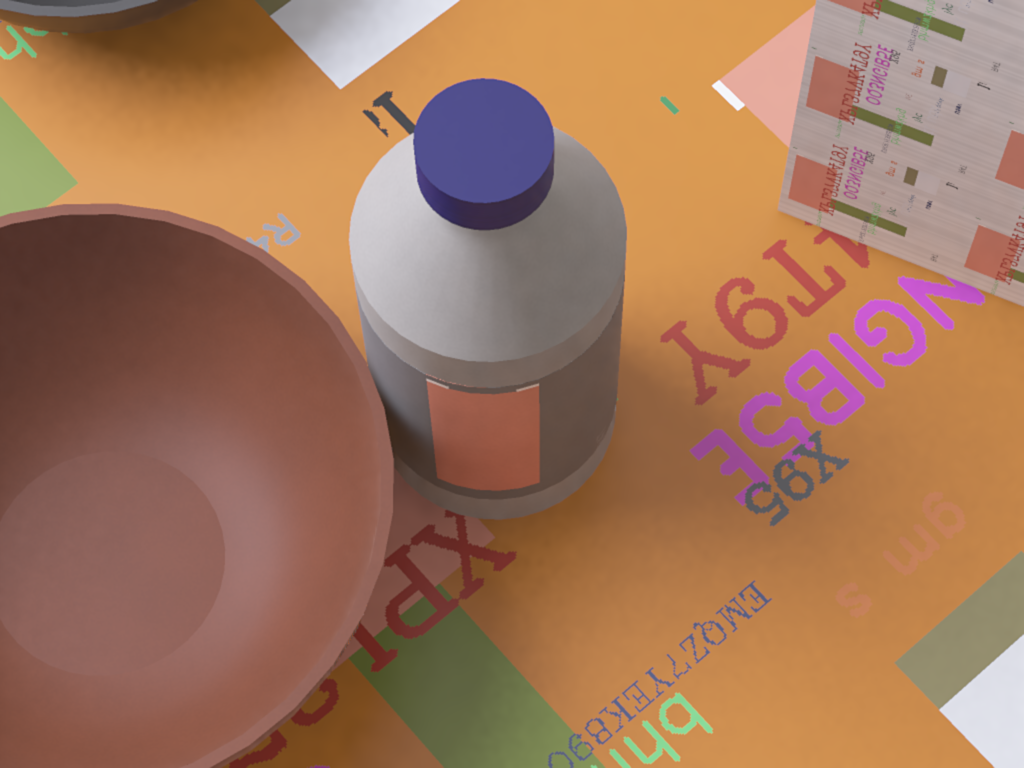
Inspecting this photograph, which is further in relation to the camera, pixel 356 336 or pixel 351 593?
pixel 356 336

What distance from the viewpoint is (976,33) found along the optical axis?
57.8 cm

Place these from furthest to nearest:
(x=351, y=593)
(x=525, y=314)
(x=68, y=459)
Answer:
(x=68, y=459), (x=351, y=593), (x=525, y=314)

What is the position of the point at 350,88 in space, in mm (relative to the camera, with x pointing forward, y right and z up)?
(711, -45, 83)

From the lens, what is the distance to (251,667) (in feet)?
2.076

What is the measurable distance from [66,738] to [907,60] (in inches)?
10.37

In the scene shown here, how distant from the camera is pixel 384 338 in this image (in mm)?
581

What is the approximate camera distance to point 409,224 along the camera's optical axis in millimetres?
557

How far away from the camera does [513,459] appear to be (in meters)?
0.622

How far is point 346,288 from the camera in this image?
0.687 metres

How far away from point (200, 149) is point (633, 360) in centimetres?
13.6

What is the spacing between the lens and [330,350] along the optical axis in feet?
2.063

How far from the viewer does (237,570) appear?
2.135 feet

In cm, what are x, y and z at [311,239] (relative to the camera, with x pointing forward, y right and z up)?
(69.3, -5.5, 4.0)

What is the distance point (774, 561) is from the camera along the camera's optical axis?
65.5 cm

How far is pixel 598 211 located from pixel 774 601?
13.4 centimetres

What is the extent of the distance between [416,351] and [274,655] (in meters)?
0.103

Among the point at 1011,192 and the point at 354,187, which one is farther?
the point at 354,187

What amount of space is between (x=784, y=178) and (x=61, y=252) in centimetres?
19.1

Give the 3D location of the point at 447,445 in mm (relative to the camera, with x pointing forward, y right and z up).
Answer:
(618, -16, -15)

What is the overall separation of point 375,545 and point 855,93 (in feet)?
0.532

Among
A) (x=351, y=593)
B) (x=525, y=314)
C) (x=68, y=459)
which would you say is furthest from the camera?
(x=68, y=459)
